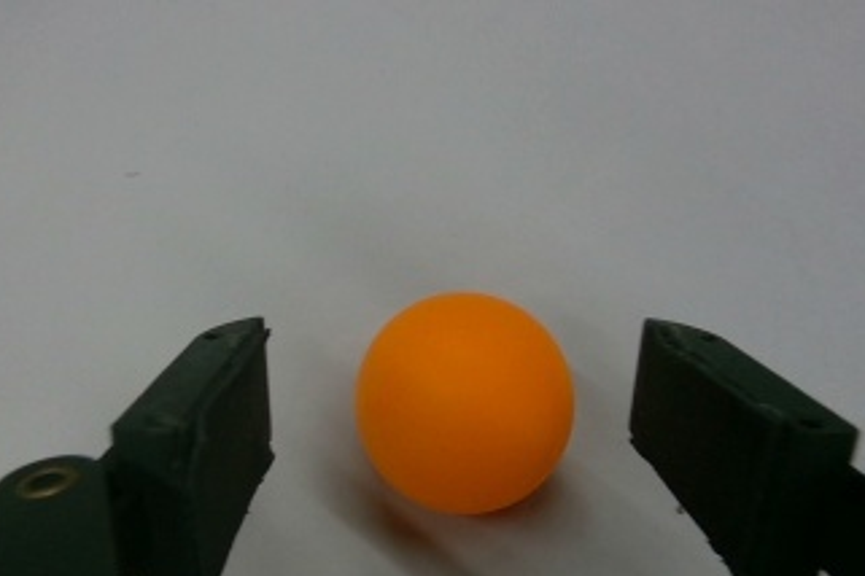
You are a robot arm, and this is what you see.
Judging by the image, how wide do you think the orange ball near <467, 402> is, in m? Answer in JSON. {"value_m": 0.037}
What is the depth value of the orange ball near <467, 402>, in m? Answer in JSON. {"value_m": 0.094}
